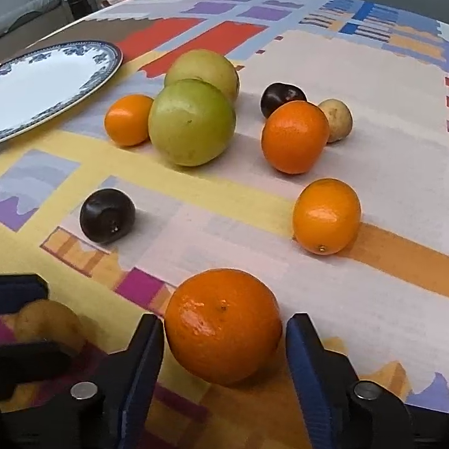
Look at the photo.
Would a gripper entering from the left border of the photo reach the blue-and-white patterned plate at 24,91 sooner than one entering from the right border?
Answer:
Yes.
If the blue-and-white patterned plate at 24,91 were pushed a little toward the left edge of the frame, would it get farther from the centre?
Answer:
Yes.
